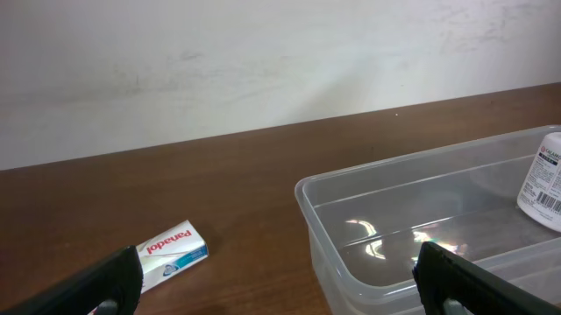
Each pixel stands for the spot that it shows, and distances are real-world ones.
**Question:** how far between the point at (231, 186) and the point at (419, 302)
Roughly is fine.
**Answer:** 0.32m

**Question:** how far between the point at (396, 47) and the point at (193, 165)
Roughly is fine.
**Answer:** 0.48m

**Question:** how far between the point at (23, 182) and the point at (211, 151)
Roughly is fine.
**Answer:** 0.34m

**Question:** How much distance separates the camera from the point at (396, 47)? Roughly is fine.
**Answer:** 0.60m

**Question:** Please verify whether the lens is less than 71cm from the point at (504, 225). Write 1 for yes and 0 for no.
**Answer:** 1

